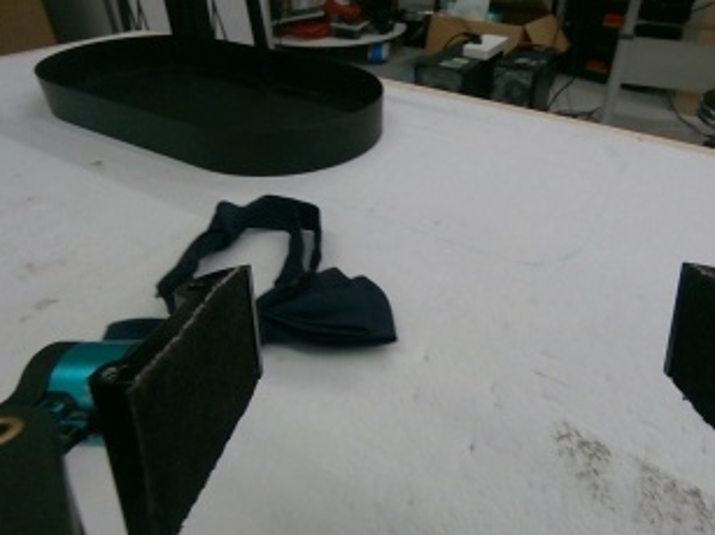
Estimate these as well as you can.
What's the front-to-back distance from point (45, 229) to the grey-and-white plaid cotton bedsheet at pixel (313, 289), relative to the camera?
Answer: No grey-and-white plaid cotton bedsheet in view
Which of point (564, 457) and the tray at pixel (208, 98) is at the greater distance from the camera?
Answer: The tray at pixel (208, 98)
